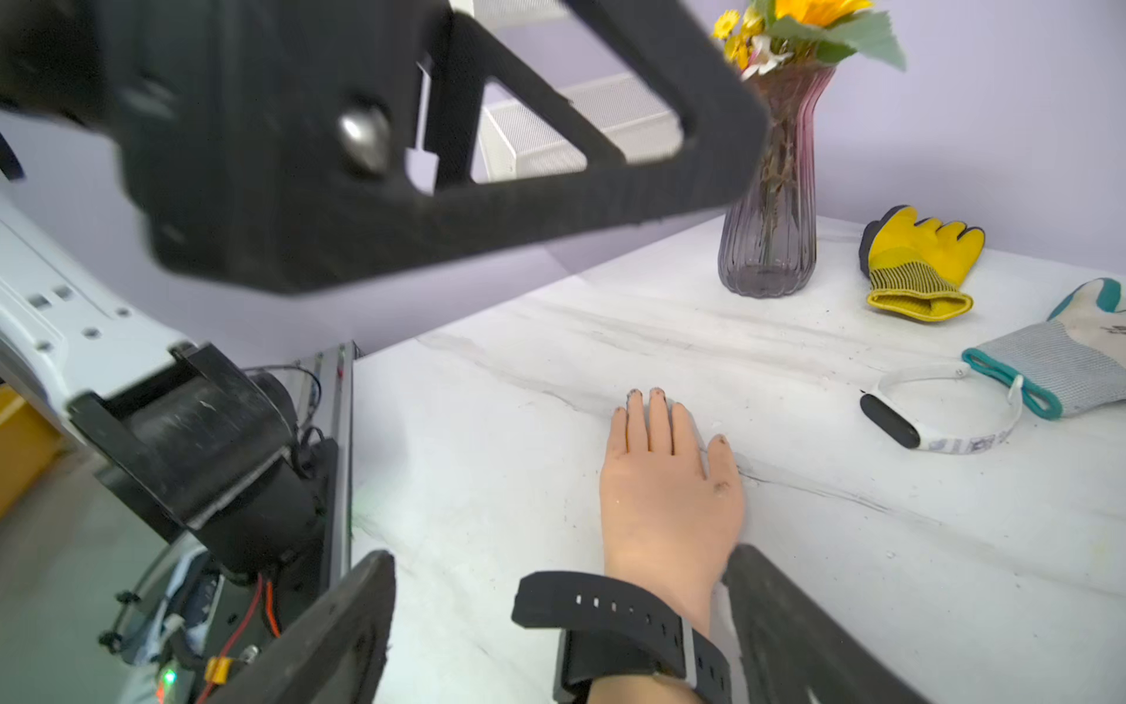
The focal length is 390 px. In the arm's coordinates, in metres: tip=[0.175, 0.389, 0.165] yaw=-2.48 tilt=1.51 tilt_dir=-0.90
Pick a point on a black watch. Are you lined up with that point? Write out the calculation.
Black watch: at (623, 634)
Going straight down, the gripper lands at: (558, 568)
Error right in the image: about 0.012 m
Error up in the image: about 0.017 m, ignoring height (the point only appears below the landing spot because of the viewpoint)
Image right, in the arm's axes = (cos(yaw), sin(yaw)) = (cos(-2.48), sin(-2.48)) = (-0.789, -0.614)
Image up, in the arm's axes = (-sin(yaw), cos(yaw)) = (0.614, -0.789)
Move = error right * image right + error up * image up = 0.012 * (-0.789, -0.614) + 0.017 * (0.614, -0.789) = (0.001, -0.021) m
New position = tip + move = (0.175, 0.389) + (0.001, -0.021) = (0.176, 0.368) m
Length of the move = sqrt(0.001^2 + (-0.021)^2) = 0.021 m
Lined up (within 0.02 m)? 0.021 >= 0.02, so no
